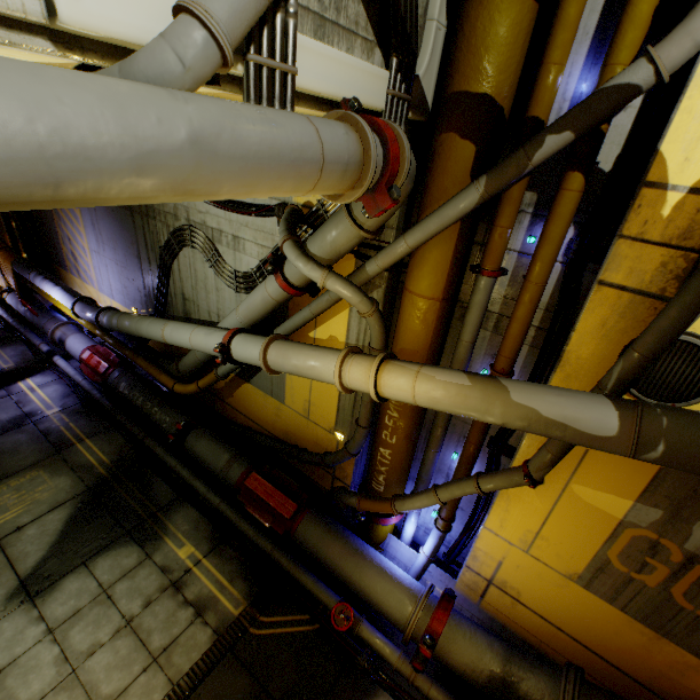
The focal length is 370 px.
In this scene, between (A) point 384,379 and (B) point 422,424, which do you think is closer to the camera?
(A) point 384,379

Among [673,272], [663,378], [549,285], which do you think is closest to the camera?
[673,272]

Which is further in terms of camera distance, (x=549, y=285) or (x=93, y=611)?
(x=93, y=611)

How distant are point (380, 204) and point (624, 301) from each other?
2712mm

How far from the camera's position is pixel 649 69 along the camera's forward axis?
277 cm

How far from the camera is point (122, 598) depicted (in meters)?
6.09

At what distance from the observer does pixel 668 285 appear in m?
3.46

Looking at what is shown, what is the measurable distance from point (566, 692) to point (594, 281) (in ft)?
16.7

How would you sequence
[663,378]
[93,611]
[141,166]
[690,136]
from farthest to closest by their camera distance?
1. [93,611]
2. [663,378]
3. [690,136]
4. [141,166]

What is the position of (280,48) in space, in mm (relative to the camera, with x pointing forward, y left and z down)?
(2300, 441, -1908)

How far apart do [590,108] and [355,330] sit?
3.85m

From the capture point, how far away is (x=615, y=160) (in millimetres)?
3703

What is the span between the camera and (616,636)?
16.7ft

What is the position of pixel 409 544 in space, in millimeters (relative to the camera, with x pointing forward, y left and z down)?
(7166, -1162, 3782)

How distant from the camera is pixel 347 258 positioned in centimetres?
551

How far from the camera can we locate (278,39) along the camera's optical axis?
2.28 metres

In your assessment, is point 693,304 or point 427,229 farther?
point 427,229

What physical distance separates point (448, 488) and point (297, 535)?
3.11 m

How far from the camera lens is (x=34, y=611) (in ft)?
19.1

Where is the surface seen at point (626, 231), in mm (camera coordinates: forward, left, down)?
(3503, -2654, -1135)

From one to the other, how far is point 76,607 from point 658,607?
27.5 feet

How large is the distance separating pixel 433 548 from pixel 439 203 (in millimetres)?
5766

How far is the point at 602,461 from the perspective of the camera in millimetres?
4380
